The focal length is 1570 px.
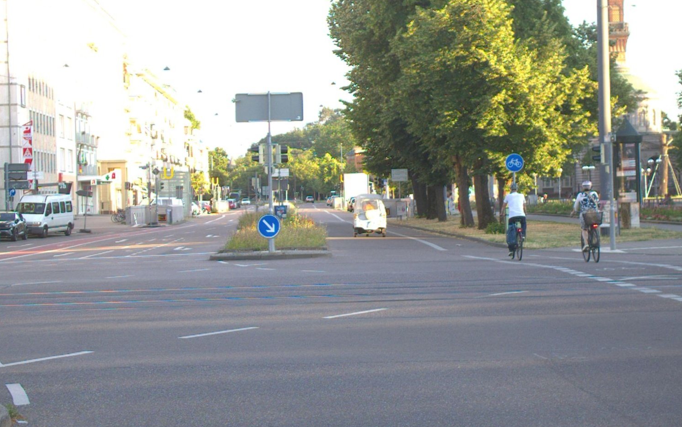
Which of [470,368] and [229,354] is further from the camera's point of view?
[229,354]

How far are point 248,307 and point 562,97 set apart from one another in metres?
40.1

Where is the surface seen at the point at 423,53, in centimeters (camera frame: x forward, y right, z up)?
(6528, 341, 660)

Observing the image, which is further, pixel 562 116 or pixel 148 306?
pixel 562 116

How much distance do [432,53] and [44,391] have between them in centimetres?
5007

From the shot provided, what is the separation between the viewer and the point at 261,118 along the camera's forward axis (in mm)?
46242

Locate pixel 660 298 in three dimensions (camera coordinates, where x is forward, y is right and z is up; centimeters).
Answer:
(2195, 444, -117)

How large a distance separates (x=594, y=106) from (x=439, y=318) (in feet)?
140

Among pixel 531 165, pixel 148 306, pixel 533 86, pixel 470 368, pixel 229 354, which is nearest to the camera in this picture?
pixel 470 368

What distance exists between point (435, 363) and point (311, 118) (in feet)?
103

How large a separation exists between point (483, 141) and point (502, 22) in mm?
6314

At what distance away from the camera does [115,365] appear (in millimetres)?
15024

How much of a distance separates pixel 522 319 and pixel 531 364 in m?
4.48

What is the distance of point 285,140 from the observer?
46112 millimetres

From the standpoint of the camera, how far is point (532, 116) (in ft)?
195

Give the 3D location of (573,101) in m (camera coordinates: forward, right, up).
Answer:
(59.55, 8.75, 4.19)

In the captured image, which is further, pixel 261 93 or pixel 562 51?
pixel 562 51

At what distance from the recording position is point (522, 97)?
186 feet

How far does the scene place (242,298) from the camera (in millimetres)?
24166

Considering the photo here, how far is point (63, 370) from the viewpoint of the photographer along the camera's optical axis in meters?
14.7

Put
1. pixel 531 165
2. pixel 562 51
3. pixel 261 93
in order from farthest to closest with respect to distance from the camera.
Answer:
1. pixel 562 51
2. pixel 531 165
3. pixel 261 93

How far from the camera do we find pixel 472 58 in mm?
59807

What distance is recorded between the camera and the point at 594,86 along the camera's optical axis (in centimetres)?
6085
